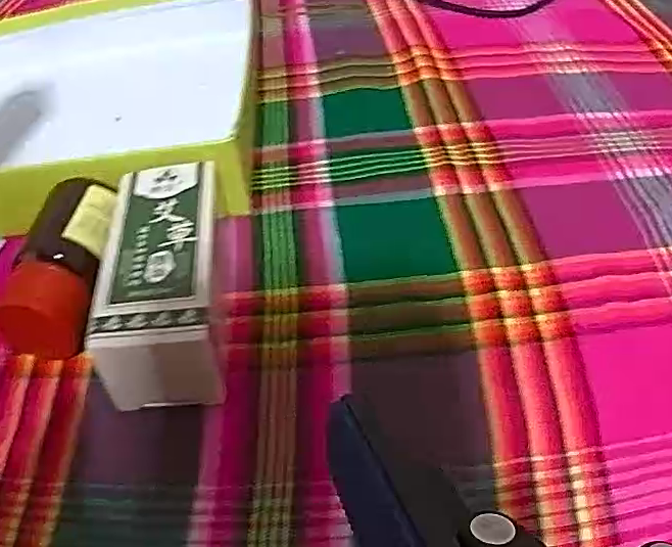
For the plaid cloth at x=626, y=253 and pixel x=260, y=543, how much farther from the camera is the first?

Along the optical axis, the plaid cloth at x=626, y=253 is offset behind pixel x=260, y=543 by 0.055 m.

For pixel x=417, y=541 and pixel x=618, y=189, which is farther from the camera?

Comparing pixel x=618, y=189 and pixel x=417, y=541, the more distant object is pixel x=618, y=189.

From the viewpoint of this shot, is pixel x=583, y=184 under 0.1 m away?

nope

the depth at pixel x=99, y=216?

Along the camera's viewing axis, pixel x=99, y=216 is 0.185 m out.

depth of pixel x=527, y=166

Along the camera's viewing axis, pixel x=527, y=166 is 0.229 m out.

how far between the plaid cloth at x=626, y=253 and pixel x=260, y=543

The estimated distance from pixel x=260, y=543 to the plaid cloth at x=626, y=253 is 0.145 m.

